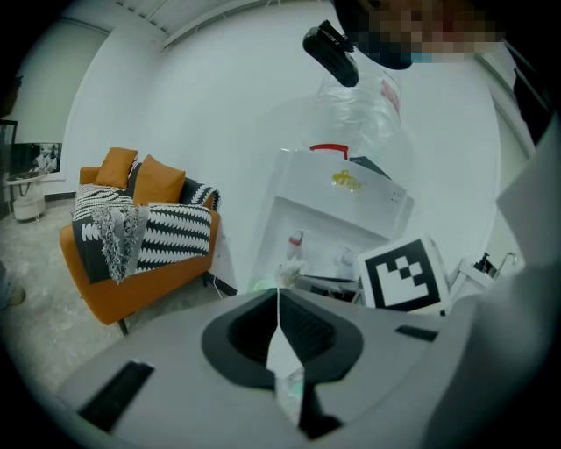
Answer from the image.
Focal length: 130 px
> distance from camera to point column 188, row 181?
approximately 0.692m
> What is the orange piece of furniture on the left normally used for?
Sitting on.
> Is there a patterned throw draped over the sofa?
Yes, there is.
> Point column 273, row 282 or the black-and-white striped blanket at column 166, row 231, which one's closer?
point column 273, row 282
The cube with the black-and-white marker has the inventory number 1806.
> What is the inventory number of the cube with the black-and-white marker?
Its inventory number is 1806.
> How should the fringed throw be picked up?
Gently, without snagging the fringe.
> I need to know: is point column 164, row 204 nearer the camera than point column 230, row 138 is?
yes
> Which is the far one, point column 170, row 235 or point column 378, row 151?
point column 170, row 235
